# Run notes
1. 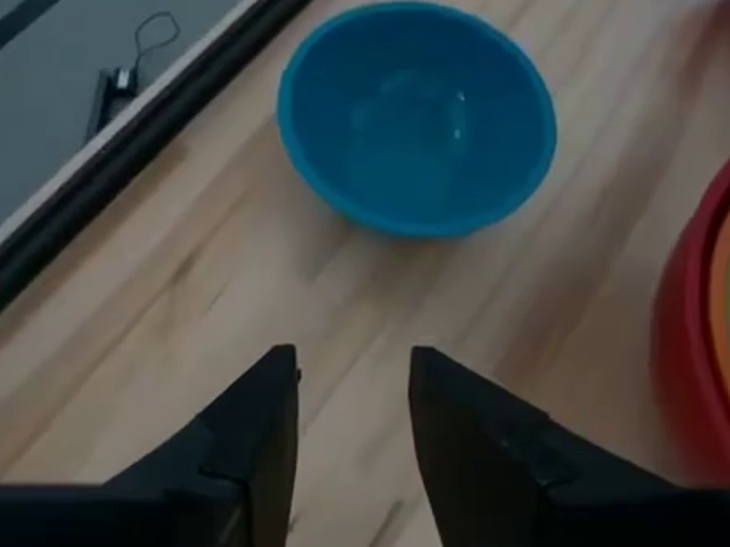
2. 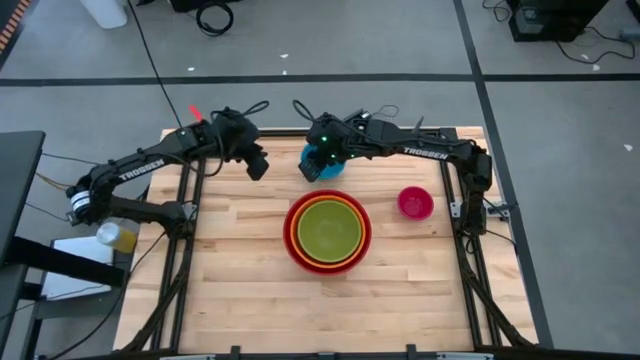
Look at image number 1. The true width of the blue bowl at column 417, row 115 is 16 centimetres.
